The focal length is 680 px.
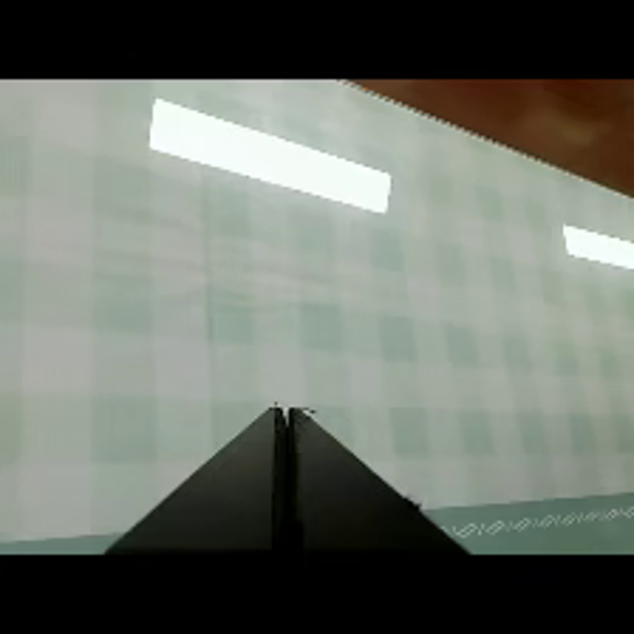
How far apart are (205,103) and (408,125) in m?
0.223

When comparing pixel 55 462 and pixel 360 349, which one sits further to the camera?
pixel 360 349

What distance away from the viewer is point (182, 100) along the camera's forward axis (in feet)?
1.597

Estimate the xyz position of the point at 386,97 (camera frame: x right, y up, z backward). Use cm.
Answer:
(8.4, 21.4, -62.9)

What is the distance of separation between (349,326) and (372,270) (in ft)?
0.198

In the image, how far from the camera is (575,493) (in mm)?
629

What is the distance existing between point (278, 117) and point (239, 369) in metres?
0.215

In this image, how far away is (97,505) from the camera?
1.226ft

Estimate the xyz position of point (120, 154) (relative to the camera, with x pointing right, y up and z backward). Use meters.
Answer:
(-0.114, 0.114, -0.444)

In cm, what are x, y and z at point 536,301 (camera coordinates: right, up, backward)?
(24.2, 2.7, -68.2)

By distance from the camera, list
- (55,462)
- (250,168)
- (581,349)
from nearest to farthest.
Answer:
(55,462)
(250,168)
(581,349)

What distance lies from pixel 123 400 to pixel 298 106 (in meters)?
0.293

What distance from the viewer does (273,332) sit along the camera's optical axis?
477 mm

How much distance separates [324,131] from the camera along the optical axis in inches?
22.26

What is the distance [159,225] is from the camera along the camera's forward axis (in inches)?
17.58

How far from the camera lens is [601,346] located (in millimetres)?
731

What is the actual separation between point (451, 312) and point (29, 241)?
14.08 inches

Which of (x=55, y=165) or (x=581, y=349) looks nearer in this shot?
(x=55, y=165)

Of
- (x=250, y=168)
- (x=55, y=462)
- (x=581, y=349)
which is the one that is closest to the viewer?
(x=55, y=462)

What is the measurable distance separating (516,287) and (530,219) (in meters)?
0.096

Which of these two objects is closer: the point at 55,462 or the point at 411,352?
the point at 55,462

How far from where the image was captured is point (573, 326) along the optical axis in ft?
2.322

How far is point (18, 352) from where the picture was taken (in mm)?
371
